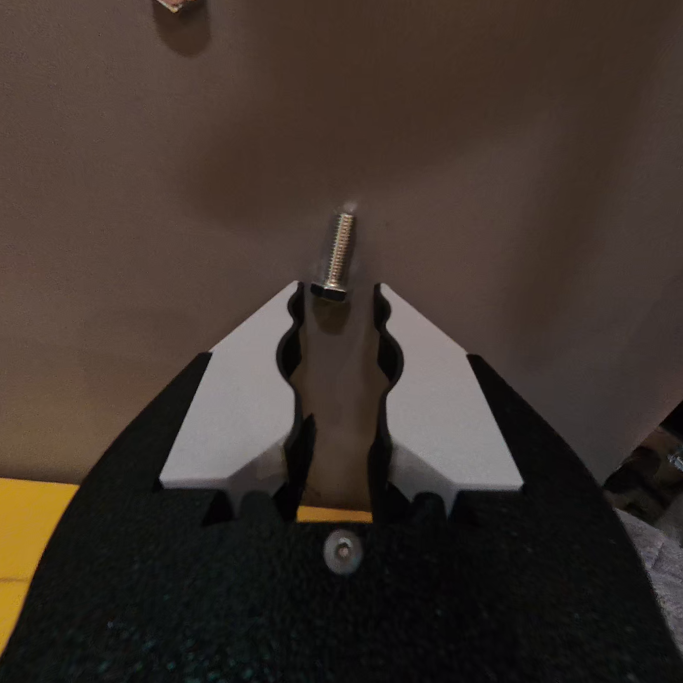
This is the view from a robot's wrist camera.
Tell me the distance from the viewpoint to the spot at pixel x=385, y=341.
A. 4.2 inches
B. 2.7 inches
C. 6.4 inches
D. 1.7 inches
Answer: A
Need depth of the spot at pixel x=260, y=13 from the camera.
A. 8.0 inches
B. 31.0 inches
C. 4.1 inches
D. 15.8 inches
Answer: C
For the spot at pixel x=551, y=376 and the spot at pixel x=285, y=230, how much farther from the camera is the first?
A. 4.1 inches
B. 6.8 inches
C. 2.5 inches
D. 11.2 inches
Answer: C
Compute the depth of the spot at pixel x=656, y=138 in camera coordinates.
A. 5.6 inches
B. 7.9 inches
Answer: A
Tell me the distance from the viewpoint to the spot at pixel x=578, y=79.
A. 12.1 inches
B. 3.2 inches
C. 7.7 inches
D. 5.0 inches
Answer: D
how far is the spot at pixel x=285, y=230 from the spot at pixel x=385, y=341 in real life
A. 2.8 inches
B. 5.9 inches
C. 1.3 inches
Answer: A
